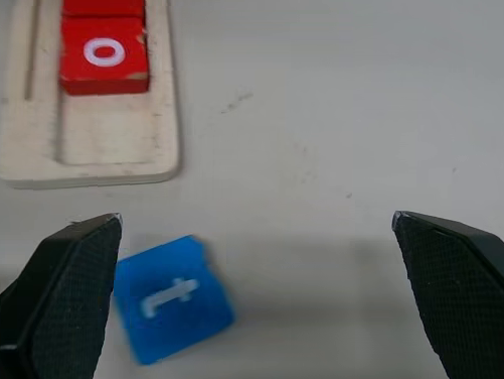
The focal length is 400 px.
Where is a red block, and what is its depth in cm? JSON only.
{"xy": [104, 57], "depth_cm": 14.4}
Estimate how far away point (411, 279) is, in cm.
9.5
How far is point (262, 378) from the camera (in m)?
0.109
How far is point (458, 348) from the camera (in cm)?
7.6
